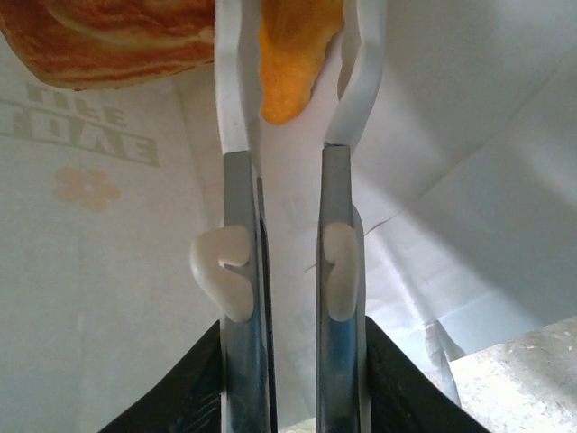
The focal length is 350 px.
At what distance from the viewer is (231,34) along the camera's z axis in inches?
3.56

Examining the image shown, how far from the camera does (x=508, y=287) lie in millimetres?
126

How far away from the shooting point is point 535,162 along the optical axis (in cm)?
11.7

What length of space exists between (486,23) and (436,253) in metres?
0.086

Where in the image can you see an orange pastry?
[294, 50]

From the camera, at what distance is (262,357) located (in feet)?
0.245

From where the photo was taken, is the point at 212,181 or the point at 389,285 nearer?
the point at 389,285

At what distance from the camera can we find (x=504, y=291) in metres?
0.126

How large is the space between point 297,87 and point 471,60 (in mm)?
72

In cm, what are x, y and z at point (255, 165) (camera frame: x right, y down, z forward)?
(-0.8, -1.2, 8.9)

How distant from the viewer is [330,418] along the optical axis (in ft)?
0.235

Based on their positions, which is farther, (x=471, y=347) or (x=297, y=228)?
(x=297, y=228)

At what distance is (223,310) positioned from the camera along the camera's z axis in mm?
75

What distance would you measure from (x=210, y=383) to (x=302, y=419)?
153 mm

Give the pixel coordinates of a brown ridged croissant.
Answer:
(108, 41)

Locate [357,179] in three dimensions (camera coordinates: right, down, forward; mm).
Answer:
(32, -16, 163)

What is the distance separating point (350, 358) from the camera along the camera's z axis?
0.072m

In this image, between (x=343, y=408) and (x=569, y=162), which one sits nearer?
(x=343, y=408)

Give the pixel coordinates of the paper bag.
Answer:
[108, 289]

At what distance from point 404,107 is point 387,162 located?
2.3cm
